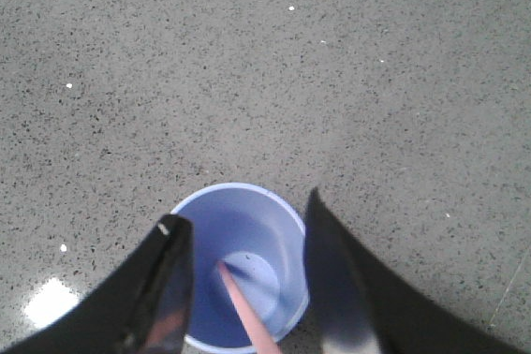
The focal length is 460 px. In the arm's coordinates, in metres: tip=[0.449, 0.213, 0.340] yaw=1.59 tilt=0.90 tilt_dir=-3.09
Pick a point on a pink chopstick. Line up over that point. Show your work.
Pink chopstick: at (261, 332)
Going straight down, the gripper lands at: (257, 300)
Offset right in the picture ≈ 0.002 m
Offset up in the picture ≈ -0.014 m
Picture right, in the arm's axes = (cos(yaw), sin(yaw)) = (cos(1.59), sin(1.59)) = (-0.019, 1.000)
Picture up, in the arm's axes = (-sin(yaw), cos(yaw)) = (-1.000, -0.019)
Move = offset right * picture right + offset up * picture up = 0.002 * (-0.019, 1.000) + (-0.014) * (-1.000, -0.019) = (0.014, 0.002) m
Target = tip + move = (0.449, 0.213) + (0.014, 0.002) = (0.463, 0.215) m
Length of the move = sqrt(0.014^2 + 0.002^2) = 0.014 m
Lined up before moving (within 0.02 m)? 0.014 < 0.02, so yes
